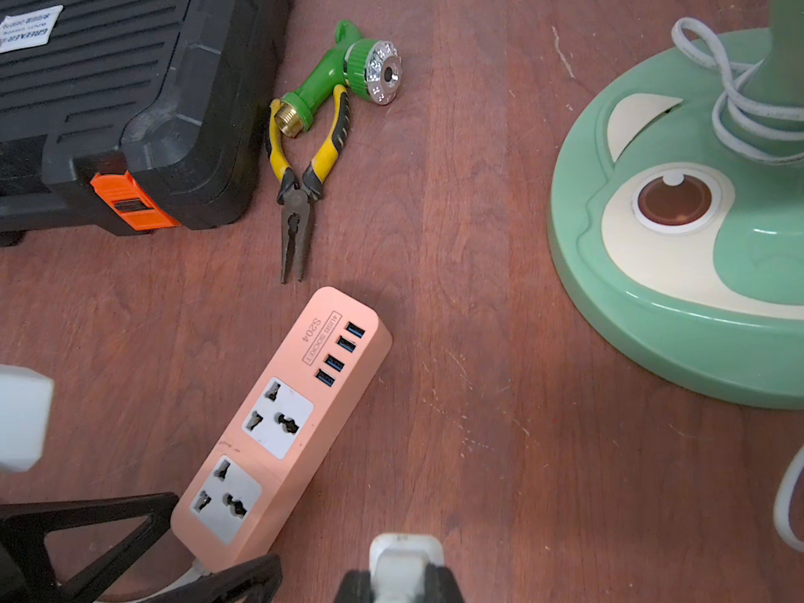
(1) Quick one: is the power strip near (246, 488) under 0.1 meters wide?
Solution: Yes
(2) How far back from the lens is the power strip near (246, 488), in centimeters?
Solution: 22.9 centimeters
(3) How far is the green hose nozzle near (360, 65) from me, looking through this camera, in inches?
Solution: 12.4 inches
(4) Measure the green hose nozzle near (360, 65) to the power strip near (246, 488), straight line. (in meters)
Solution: 0.295 meters
